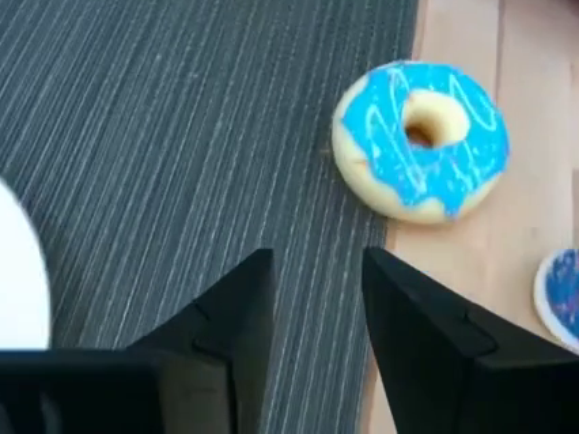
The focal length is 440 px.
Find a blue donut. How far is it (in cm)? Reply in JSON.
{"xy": [443, 173], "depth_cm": 19.1}
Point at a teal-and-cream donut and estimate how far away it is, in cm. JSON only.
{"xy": [419, 123], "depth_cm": 20.7}
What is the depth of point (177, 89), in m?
0.232
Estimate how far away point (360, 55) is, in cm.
24.5
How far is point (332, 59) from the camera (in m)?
0.243
